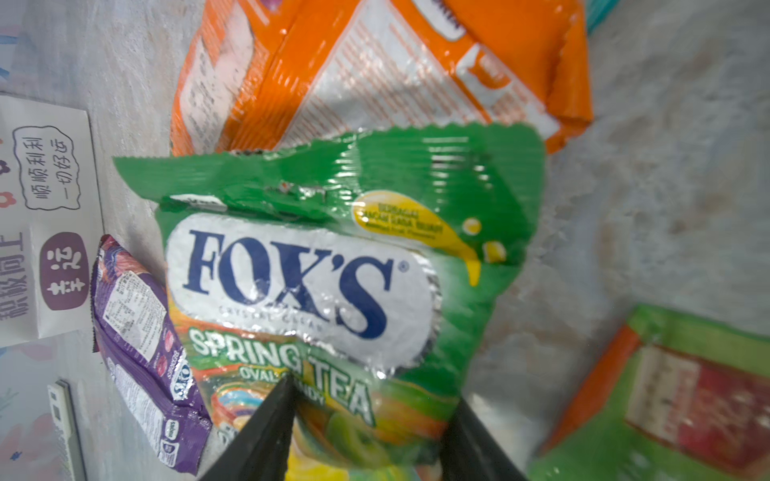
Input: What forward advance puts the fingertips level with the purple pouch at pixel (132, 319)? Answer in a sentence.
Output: To be level with the purple pouch at pixel (132, 319), the gripper must still advance 10.7 cm.
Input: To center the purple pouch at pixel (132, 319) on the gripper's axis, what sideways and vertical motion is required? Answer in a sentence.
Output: Aligning the claw with the purple pouch at pixel (132, 319) in the gripper's frame takes 19.5 cm left and 6.5 cm down.
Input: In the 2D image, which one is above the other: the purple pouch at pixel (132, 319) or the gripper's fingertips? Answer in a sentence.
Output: The purple pouch at pixel (132, 319) appears above the gripper's fingertips in the 2D image.
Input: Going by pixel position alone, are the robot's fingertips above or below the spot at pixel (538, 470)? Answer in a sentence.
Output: In the picture, the robot's fingertips are above the spot at pixel (538, 470).
